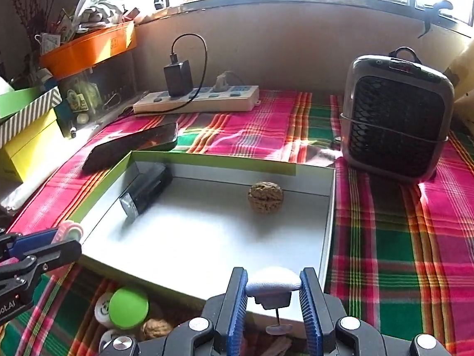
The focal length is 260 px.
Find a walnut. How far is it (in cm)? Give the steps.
Pixel: (266, 196)
Edges: (247, 197), (283, 197)
Size in pixels = 283 − 247 = 36 px
Actual size ≈ 3.2 cm
Distance = focal length × actual size / size in pixels = 260 × 3.2 / 36 = 23.1 cm
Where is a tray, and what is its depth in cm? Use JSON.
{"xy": [181, 250], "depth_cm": 21.1}
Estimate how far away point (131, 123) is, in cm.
42.5
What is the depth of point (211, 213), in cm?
23.9
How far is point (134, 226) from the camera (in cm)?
23.1
